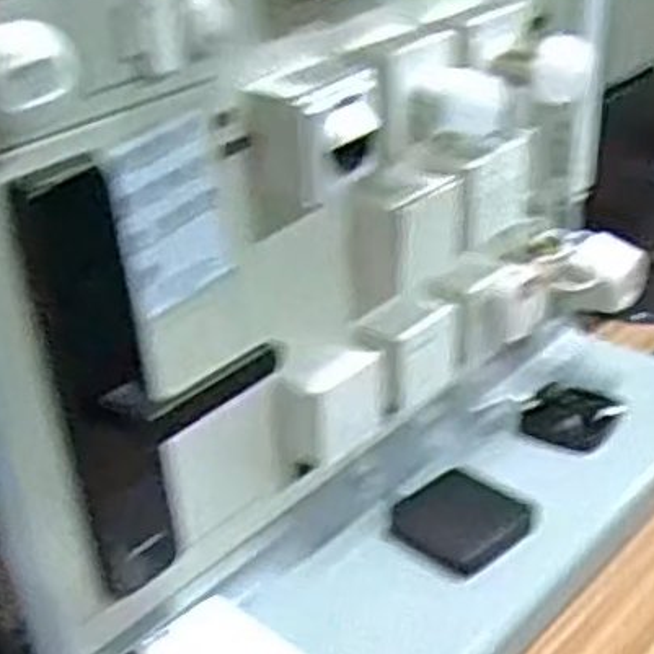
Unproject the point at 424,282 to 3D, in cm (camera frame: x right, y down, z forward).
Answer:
(10.5, -4.6, 114.3)

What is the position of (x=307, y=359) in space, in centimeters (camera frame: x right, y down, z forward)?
(-1.9, 3.4, 107.0)

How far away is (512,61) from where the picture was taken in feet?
3.347

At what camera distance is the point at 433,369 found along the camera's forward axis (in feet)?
3.711

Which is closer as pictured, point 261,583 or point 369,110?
point 369,110

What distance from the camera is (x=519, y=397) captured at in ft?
4.210

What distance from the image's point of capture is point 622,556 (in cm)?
110.7

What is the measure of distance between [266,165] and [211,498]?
11.79 inches

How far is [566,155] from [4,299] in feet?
2.339

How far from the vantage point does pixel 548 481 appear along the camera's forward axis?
3.646 ft

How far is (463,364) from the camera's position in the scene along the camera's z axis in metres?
1.178

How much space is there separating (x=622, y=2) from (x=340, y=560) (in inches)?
51.63

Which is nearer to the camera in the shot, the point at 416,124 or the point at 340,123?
the point at 340,123

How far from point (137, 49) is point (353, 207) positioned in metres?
0.334

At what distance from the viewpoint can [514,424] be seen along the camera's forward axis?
1.223 meters

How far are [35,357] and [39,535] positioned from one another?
154 mm

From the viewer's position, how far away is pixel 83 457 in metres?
0.841

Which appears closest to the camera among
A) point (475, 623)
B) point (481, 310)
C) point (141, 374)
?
point (141, 374)

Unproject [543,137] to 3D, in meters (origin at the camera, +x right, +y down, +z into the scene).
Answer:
(0.245, -0.212, 1.206)

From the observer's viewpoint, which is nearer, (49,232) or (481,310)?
(49,232)

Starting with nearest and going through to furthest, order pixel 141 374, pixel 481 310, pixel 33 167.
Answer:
pixel 33 167, pixel 141 374, pixel 481 310

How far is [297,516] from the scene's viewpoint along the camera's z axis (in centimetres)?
106.6

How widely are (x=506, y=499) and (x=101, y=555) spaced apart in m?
0.426
